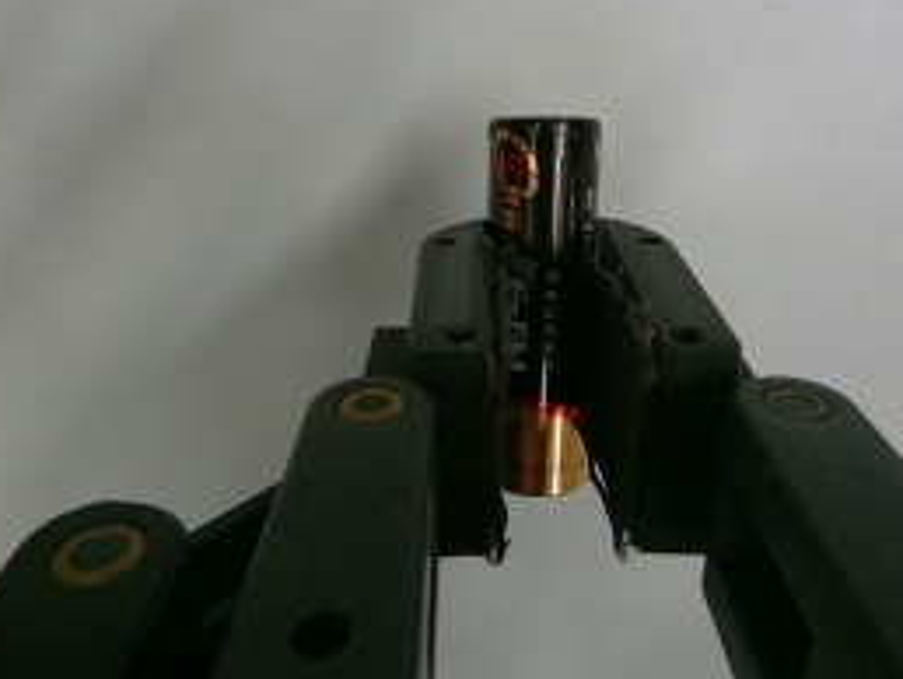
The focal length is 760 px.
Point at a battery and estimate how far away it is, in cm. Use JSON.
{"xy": [544, 148], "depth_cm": 8.8}
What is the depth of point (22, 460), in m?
0.140
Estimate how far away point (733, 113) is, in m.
0.136
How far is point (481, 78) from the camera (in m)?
0.133
